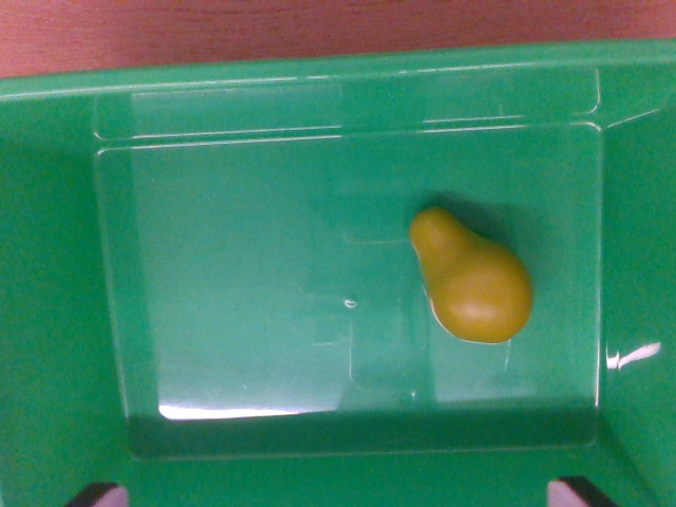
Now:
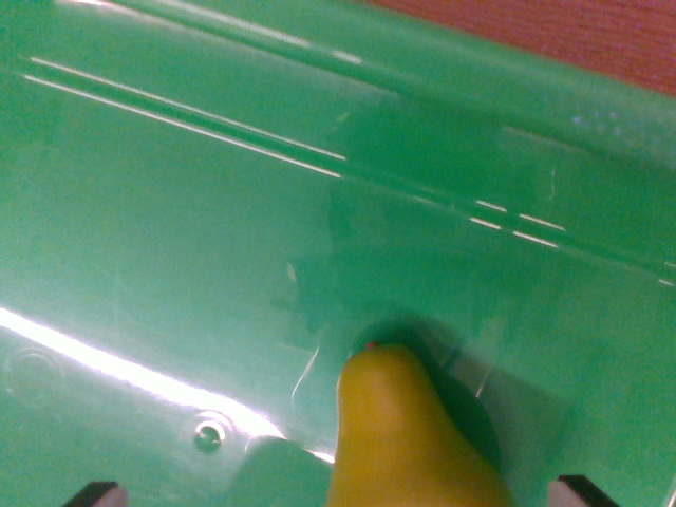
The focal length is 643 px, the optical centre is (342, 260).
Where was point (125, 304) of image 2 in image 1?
[281, 245]
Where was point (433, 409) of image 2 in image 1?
[462, 227]
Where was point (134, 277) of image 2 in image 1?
[281, 228]
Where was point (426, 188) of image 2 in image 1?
[417, 123]
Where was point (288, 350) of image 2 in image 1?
[376, 235]
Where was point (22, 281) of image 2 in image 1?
[223, 253]
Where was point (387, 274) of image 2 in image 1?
[413, 175]
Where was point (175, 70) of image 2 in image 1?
[266, 111]
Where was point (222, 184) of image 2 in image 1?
[311, 161]
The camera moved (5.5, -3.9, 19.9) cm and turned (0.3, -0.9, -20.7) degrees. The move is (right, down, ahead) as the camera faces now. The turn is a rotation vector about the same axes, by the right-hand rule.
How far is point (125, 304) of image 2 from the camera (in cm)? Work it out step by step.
Same point in image 1: (281, 245)
Lens distortion: small
With the camera's turn undone = (281, 245) rotated by (-0.3, 0.9, 20.7) degrees = (300, 230)
Parallax in x = 300 − 125 = 175 px
Pixels from centre = 300 − 342 = -42 px
Depth = (focal length × move right − pixels from centre × move ahead) ÷ parallax = (643 × 5.5 − (-42) × 19.9) ÷ 175 = (3536.5 − (-835.8)) ÷ 175 = 4372.3 ÷ 175 = 25.0 cm
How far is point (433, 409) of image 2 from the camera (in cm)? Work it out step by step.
Same point in image 1: (462, 227)
Lens distortion: small
With the camera's turn undone = (462, 227) rotated by (-0.3, 0.9, 20.7) degrees = (476, 277)
Parallax in y = 277 − 409 = -132 px
Pixels from centre = 277 − 260 = 17 px
Depth = (focal length × move down − pixels from centre × move ahead) ÷ parallax = (643 × (-3.9) − 17 × 19.9) ÷ (-132) = (-2507.7 − 338.3) ÷ (-132) = -2846 ÷ (-132) = 21.6 cm
